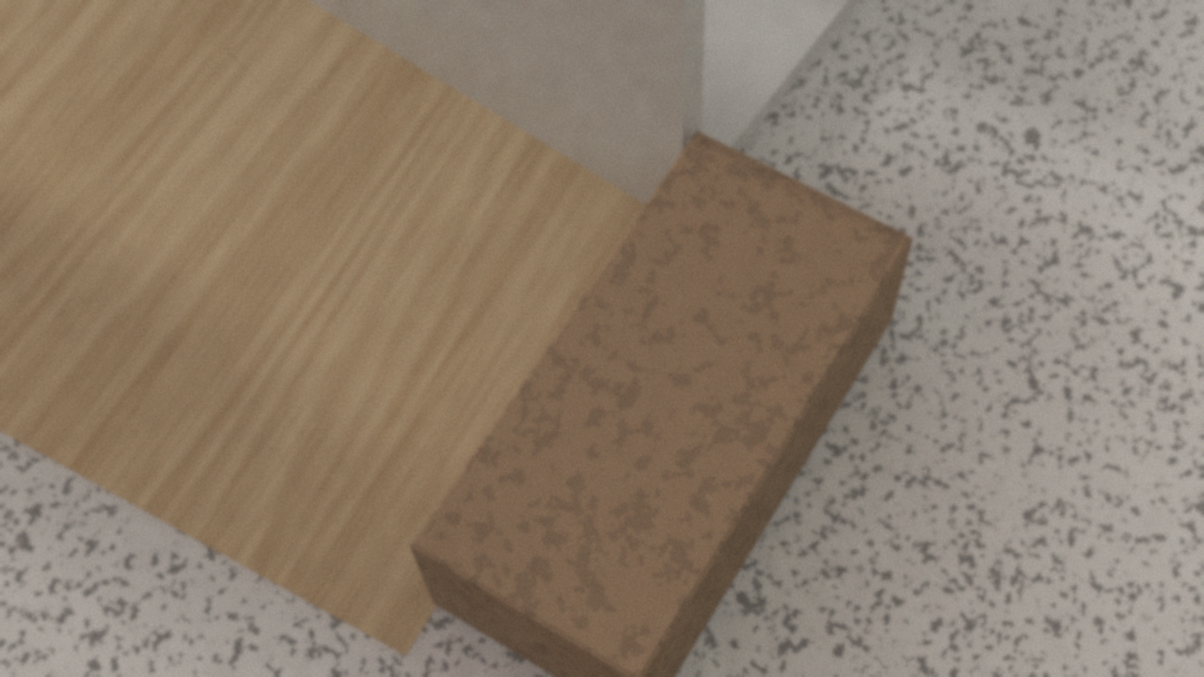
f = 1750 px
How much distance separates the camera from the box at x=664, y=420? [cm] No need to be exact. Don't use digits.
Answer: thirty-two centimetres
I'm checking: the point at x=775, y=181 further than 10 centimetres from the camera?
Answer: yes
Judge whether the point at x=413, y=475 lies more than 20 centimetres away from the camera.
Answer: yes
how far away is the point at x=808, y=265 from the camera in this shot
[cm] No need to be exact. Don't use digits.
Answer: thirty-three centimetres
Depth estimate for the point at x=786, y=676, please. [cm] No need to be exact. Don't use digits.
Answer: thirty-three centimetres
What's the range from the camera to the point at x=843, y=321? [cm] No need to be exact. Don't use digits.
Answer: thirty-three centimetres
So how far away from us is the point at x=243, y=658 in this picture? [cm] No need to be exact. Don't use digits.
Answer: thirty-four centimetres
Distance of the point at x=707, y=531 from the lens? [cm] No need to be exact. Don't use digits.
Answer: thirty-one centimetres
